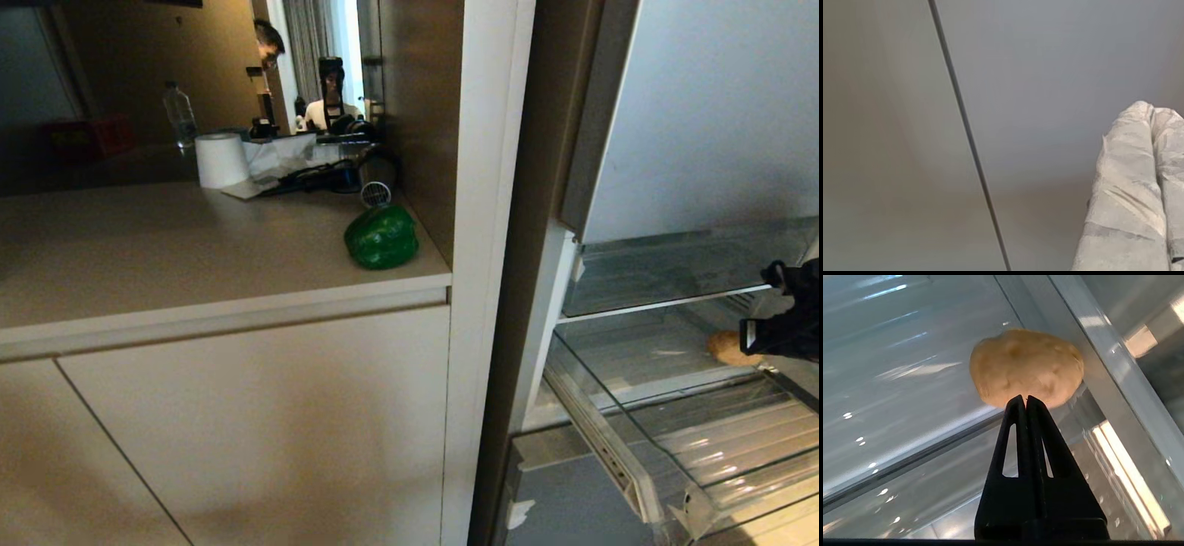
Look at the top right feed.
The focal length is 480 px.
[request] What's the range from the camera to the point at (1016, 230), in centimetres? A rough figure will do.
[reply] 55 cm
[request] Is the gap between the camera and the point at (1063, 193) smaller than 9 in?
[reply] nope
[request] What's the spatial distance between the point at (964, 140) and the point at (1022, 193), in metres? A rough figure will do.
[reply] 0.10 m
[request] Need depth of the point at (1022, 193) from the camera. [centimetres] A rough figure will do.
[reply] 51 cm
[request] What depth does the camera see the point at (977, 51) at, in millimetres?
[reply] 384 mm
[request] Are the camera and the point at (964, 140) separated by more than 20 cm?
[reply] yep
